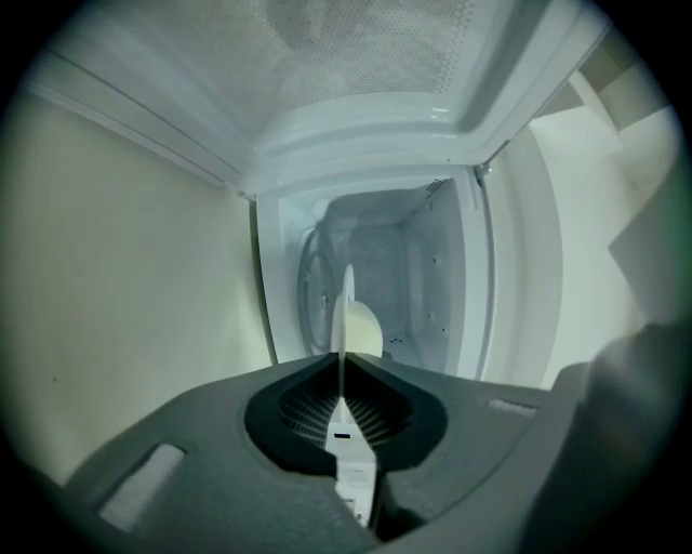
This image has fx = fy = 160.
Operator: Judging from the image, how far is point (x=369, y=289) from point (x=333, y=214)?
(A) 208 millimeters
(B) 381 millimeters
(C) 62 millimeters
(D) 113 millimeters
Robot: (A) 208 millimeters
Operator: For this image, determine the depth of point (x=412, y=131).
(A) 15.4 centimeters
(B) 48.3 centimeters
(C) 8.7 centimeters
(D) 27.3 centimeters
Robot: (C) 8.7 centimeters
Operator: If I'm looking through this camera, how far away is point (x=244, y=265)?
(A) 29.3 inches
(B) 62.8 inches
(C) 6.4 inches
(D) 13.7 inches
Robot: (C) 6.4 inches
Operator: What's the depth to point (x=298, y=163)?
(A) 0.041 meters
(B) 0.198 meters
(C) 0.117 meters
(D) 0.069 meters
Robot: (C) 0.117 meters
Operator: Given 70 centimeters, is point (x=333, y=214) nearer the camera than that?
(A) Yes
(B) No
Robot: (A) Yes
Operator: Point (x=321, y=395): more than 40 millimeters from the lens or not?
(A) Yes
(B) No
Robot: (A) Yes
